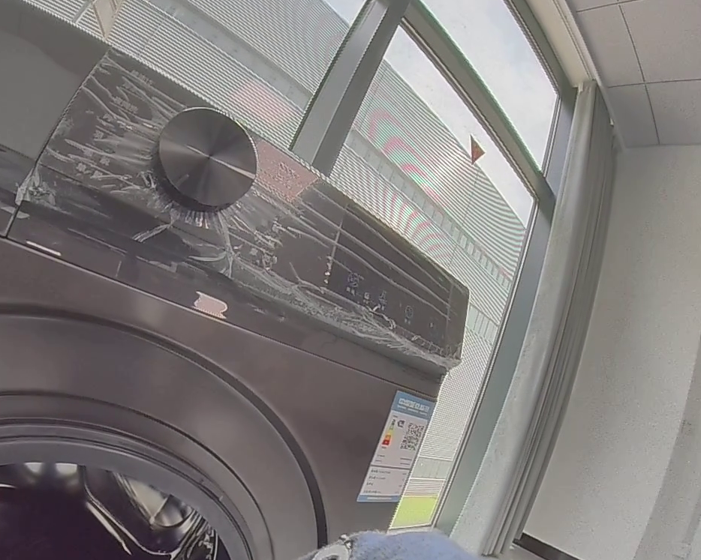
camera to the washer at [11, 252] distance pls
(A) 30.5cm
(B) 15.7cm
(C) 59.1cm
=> B
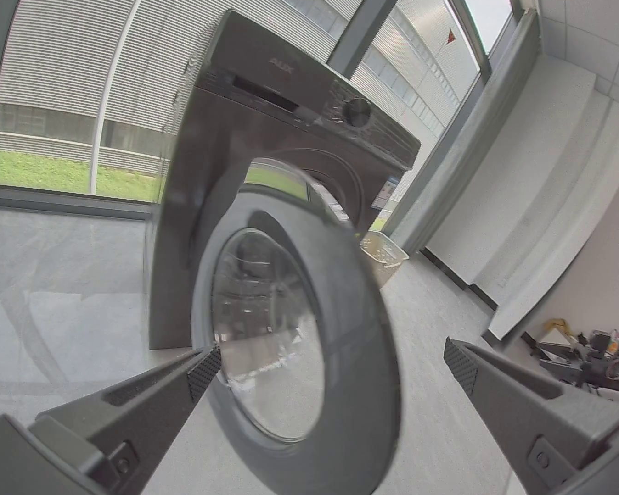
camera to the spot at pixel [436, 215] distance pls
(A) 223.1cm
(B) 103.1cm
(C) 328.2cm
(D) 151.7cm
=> A
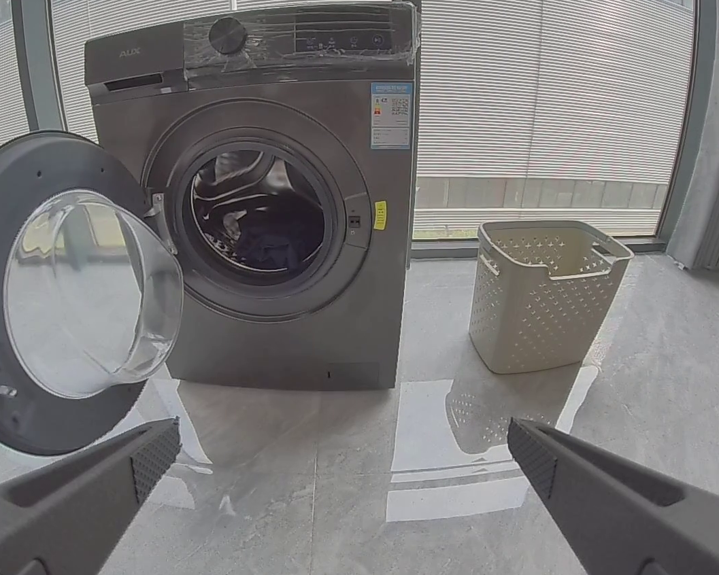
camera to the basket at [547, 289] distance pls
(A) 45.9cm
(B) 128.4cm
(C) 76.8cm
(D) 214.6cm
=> C
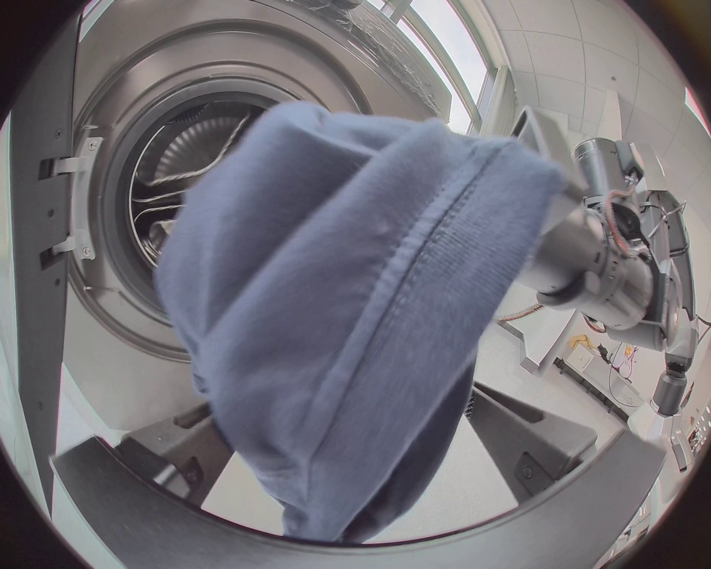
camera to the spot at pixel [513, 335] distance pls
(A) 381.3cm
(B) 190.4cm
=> B
